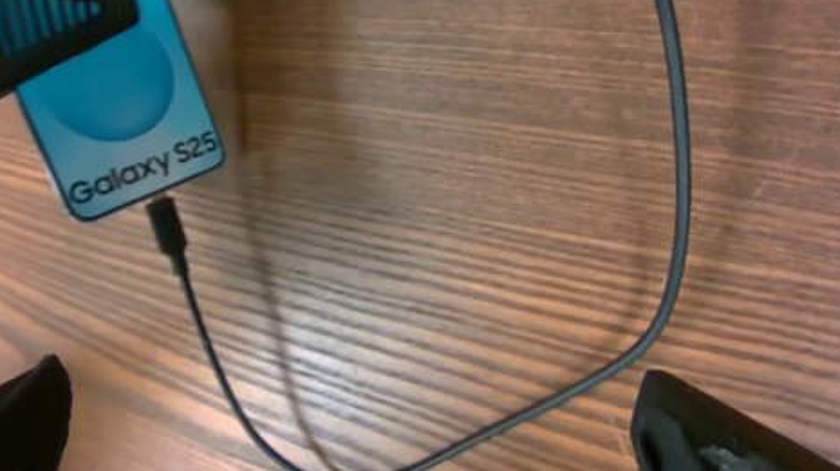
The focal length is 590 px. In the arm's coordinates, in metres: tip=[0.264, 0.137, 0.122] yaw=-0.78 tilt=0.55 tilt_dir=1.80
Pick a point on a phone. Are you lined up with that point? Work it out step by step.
Phone: pixel (114, 109)
Going straight down, the gripper lands at: (522, 232)
Offset right in the picture: about -0.143 m
Offset up in the picture: about 0.042 m
Picture right, in the arm's axes = (cos(yaw), sin(yaw)) = (cos(-0.78), sin(-0.78)) = (0.711, -0.703)
Picture up, in the arm's axes = (-sin(yaw), cos(yaw)) = (0.703, 0.711)
Move = offset right * picture right + offset up * picture up = -0.143 * (0.711, -0.703) + 0.042 * (0.703, 0.711) = (-0.072, 0.130) m
New position = tip + move = (0.264, 0.137) + (-0.072, 0.130) = (0.192, 0.267) m
Length of the move = sqrt((-0.072)^2 + 0.130^2) = 0.149 m
Lined up (within 0.02 m)? 0.149 >= 0.02, so no
